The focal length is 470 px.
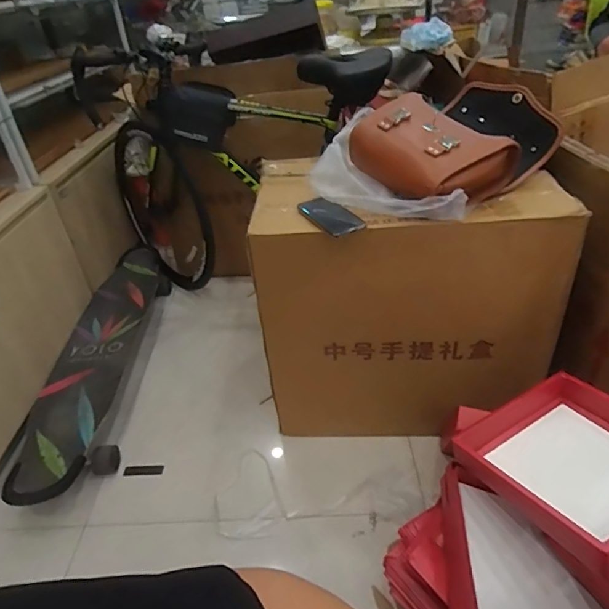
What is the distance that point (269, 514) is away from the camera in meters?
1.11

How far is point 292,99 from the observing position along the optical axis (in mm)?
1489

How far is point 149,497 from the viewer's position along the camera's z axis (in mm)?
1162

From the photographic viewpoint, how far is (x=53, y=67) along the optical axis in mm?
1800

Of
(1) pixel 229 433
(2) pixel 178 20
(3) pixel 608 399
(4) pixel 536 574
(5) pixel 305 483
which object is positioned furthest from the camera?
(2) pixel 178 20

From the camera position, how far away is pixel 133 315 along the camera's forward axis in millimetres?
1552

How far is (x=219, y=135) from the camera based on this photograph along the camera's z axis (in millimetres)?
1469

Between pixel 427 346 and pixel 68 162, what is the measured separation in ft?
4.69

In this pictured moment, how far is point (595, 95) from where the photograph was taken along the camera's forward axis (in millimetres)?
1227

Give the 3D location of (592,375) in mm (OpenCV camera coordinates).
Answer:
(668, 163, 1120)

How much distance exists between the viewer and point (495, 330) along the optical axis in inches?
40.89

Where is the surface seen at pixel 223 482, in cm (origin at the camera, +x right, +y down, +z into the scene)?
(-20.4, 44.3, 117.9)

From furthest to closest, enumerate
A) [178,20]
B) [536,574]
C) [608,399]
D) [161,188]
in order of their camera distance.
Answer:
1. [178,20]
2. [161,188]
3. [608,399]
4. [536,574]

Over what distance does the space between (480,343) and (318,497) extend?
51.9 cm

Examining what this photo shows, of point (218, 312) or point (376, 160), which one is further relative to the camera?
point (218, 312)

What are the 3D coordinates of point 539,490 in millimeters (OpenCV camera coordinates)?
(396, 313, 818)

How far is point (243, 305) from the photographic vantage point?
1787 millimetres

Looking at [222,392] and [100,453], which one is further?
[222,392]

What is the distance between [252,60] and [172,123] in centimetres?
32.8

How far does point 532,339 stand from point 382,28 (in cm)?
154.9

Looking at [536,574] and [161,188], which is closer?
[536,574]

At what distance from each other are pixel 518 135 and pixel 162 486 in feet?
3.83

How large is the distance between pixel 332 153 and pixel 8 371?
102.5 centimetres
